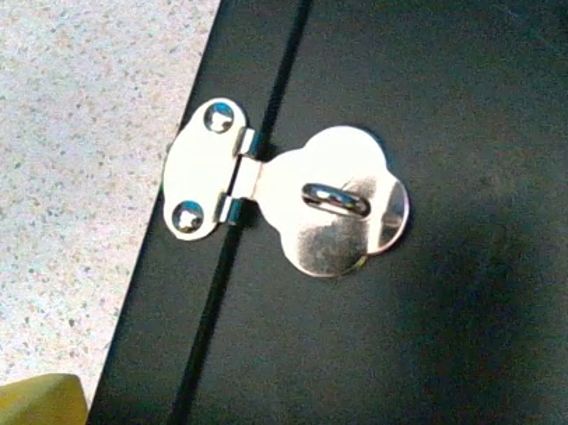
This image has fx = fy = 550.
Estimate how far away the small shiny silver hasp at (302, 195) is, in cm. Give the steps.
Real size ≈ 3.9 cm
Edges: (165, 165), (408, 218)
Apparent size = √((408 - 165)² + (218 - 165)²) = 249 px
Distance from the camera = focal length · real size / apparent size = 550 · 3.9 / 249 = 8.6 cm
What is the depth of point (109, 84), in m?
0.305
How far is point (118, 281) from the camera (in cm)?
28.5
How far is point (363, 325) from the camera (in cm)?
8.0
